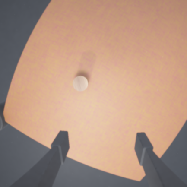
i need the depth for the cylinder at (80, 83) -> Estimated at 12.5 inches.
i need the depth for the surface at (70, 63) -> Estimated at 13.4 inches.
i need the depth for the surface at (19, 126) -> Estimated at 15.0 inches.
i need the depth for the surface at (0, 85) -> Estimated at 44.3 inches.
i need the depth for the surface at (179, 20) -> Estimated at 12.0 inches.
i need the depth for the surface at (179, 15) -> Estimated at 11.8 inches.
